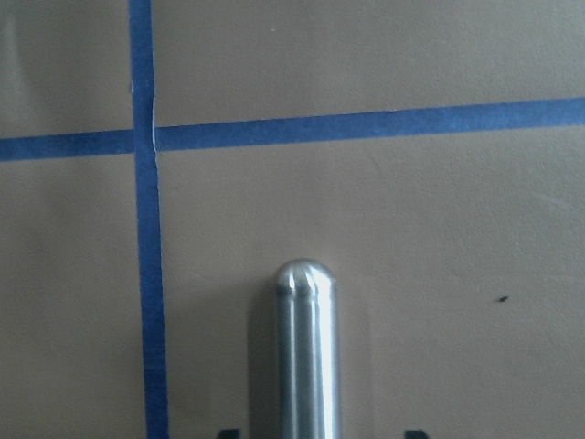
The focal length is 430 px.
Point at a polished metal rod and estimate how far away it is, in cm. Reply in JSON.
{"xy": [305, 283], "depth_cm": 16.1}
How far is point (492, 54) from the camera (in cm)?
15.6
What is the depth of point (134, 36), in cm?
17.4
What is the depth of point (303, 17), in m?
0.165
